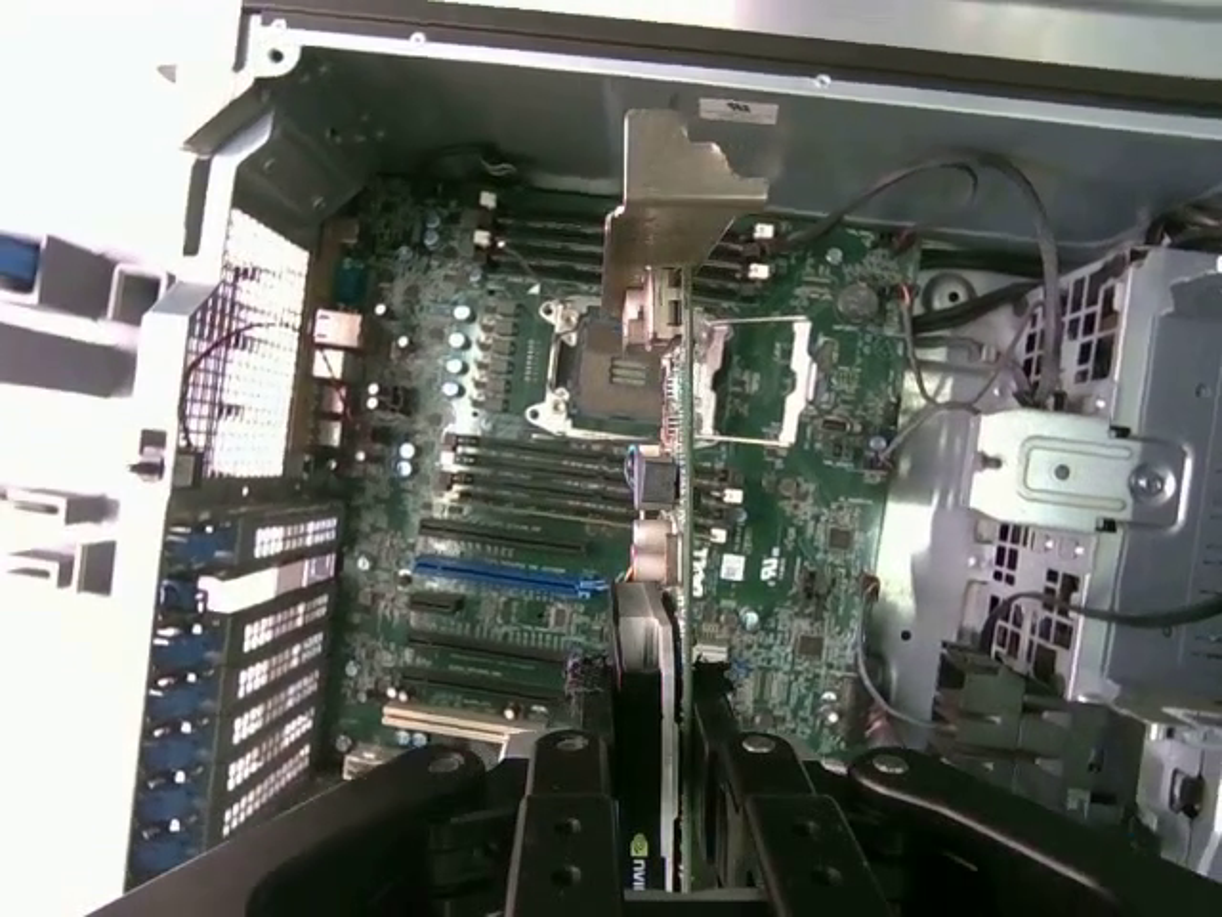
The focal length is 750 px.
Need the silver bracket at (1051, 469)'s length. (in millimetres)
roughly 87 mm

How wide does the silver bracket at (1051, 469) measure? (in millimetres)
roughly 48 mm

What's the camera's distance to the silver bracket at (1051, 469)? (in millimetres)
roughly 309 mm

